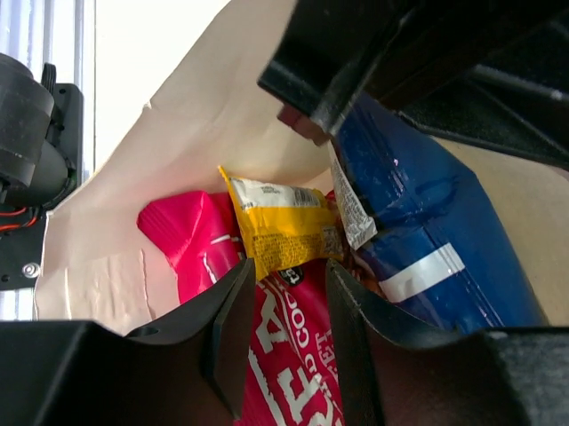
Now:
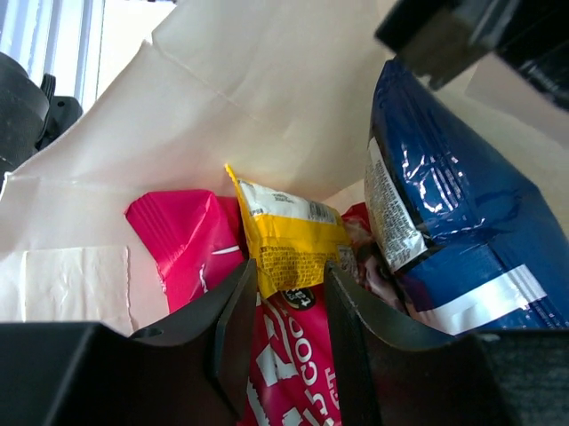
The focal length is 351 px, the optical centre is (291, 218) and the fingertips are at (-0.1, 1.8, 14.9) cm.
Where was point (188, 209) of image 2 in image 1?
[186, 210]
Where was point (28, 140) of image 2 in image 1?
[38, 135]
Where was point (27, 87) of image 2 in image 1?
[33, 88]
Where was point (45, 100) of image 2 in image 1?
[50, 98]
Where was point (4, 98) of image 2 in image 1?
[15, 101]
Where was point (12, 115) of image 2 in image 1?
[23, 116]
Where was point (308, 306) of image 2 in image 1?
[298, 282]
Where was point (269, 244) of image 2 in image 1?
[260, 233]
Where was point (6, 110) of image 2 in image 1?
[17, 112]
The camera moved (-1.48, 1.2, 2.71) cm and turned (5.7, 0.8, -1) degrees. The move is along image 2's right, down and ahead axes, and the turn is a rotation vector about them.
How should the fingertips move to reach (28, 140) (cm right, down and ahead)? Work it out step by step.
Match in image 1: (38, 135)
Lens distortion: small
Without the rotation = (38, 135) rotated by (-5.7, -0.8, 1) degrees = (37, 166)
Disparity in y = 166 - 140 = 26 px
Pixels from centre = 166 - 218 = -52 px
Depth = (focal length * move down - pixels from centre * move ahead) / disparity = (351 * 1.2 - (-52) * 2.71) / 26 = (421.2 - (-140.92)) / 26 = 562.12 / 26 = 21.6 cm
Right of the camera ≈ -16.5 cm
Down from the camera ≈ -4.9 cm
Offset = (right, down, depth) - fingertips = (-16.5, -4.9, 21.6) - (-0.1, 1.8, 14.9) = (-16.4, -6.7, 6.7) cm
Between the fingers? no
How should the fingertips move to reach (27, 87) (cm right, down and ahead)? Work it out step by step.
Match in image 1: (33, 88)
Lens distortion: small
Without the rotation = (33, 88) rotated by (-5.7, -0.8, 1) degrees = (36, 121)
Disparity in y = 121 - 87 = 34 px
Pixels from centre = 121 - 218 = -97 px
Depth = (focal length * move down - pixels from centre * move ahead) / disparity = (351 * 1.2 - (-97) * 2.71) / 34 = (421.2 - (-262.87)) / 34 = 684.07 / 34 = 20.1 cm
Right of the camera ≈ -15.4 cm
Down from the camera ≈ -7.6 cm
Offset = (right, down, depth) - fingertips = (-15.4, -7.6, 20.1) - (-0.1, 1.8, 14.9) = (-15.3, -9.4, 5.2) cm
Between the fingers? no
